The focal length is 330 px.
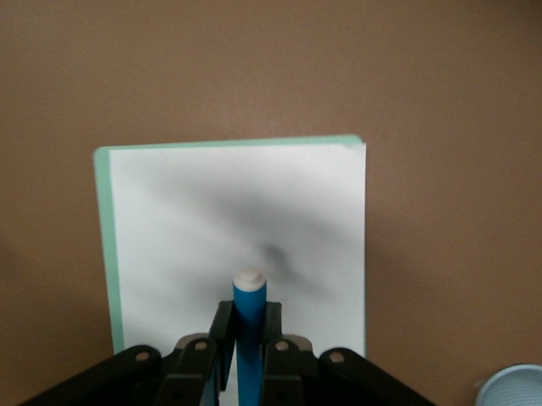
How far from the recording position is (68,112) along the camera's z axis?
0.269 m

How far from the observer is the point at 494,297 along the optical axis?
0.905 feet

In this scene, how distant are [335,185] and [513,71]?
0.165m

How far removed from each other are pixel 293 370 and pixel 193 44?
250 millimetres

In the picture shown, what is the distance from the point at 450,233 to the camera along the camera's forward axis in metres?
0.271

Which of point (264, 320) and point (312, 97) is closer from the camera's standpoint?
point (264, 320)

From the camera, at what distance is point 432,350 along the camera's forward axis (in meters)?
0.282

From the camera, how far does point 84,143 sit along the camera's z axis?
27.1 centimetres

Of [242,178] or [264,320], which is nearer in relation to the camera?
[264,320]

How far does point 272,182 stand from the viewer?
0.883 feet

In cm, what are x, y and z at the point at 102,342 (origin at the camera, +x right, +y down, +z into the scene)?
(-15.3, 12.4, 29.0)

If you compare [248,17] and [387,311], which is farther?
[387,311]

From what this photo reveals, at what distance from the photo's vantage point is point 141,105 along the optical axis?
26.6 cm

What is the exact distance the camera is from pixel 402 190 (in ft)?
0.881

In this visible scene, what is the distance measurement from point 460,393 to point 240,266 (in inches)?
8.83

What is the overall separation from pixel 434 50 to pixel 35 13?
318mm

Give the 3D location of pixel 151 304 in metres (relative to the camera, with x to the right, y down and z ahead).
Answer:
(-0.106, 0.087, 0.283)
